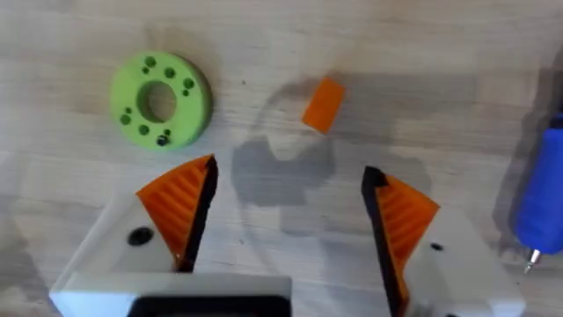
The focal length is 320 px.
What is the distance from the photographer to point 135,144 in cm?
31.6

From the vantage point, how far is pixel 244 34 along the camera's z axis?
0.294 metres

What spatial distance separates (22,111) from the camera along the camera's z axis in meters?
0.319

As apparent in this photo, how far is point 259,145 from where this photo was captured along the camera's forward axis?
1.011ft

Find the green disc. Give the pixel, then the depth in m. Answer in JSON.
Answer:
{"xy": [162, 99], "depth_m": 0.307}

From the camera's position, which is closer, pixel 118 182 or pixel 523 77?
pixel 523 77

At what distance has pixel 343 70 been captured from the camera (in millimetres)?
293

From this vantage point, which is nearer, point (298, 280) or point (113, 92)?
point (113, 92)

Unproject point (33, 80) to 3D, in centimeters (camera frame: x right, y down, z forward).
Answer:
(-24.5, -7.2, 31.3)

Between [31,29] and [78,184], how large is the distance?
154mm

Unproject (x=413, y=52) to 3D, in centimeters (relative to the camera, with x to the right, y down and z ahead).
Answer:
(11.4, -9.1, 28.7)

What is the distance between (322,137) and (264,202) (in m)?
0.085

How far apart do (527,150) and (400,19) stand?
165 millimetres

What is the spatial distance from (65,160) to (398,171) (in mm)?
329

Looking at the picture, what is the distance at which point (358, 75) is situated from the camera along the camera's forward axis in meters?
0.293

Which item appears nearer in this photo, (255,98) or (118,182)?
(255,98)

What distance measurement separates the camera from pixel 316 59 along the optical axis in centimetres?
29.3

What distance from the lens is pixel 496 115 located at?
29.0cm
